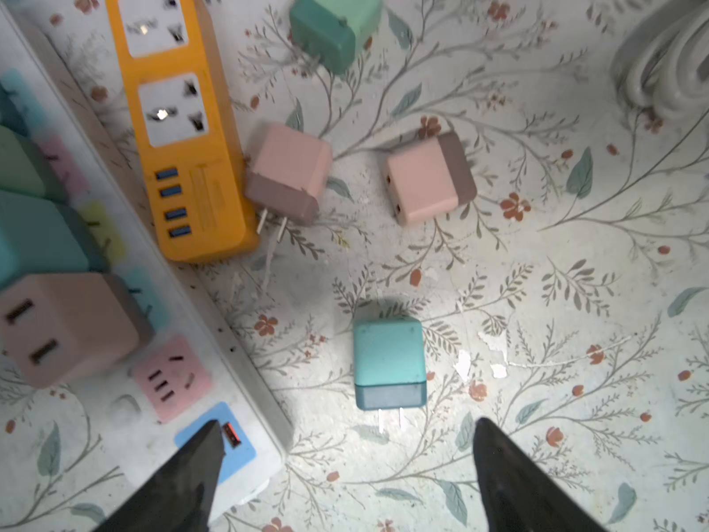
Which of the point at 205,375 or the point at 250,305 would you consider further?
the point at 250,305

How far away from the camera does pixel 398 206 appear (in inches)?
7.07

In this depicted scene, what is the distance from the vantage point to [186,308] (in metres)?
0.16

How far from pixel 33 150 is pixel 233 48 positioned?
0.13 m

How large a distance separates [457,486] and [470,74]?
254 mm

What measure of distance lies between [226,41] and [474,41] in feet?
0.55

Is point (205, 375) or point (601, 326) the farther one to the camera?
point (601, 326)

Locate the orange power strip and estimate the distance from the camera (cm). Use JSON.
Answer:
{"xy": [216, 138], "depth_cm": 16.5}

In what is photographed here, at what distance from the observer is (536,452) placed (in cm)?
19.7

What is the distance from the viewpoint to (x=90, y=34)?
0.637ft

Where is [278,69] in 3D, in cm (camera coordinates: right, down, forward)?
(-5.1, -12.3, 19.8)

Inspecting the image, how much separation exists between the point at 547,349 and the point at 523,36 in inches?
7.79

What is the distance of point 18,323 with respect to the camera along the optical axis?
0.380ft

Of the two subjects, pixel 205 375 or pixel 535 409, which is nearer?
pixel 205 375

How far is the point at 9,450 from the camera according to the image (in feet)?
0.60

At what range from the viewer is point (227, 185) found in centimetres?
16.4

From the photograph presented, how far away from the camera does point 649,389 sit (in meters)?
0.20

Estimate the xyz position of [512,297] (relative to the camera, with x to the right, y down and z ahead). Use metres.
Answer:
(0.104, 0.020, 0.200)
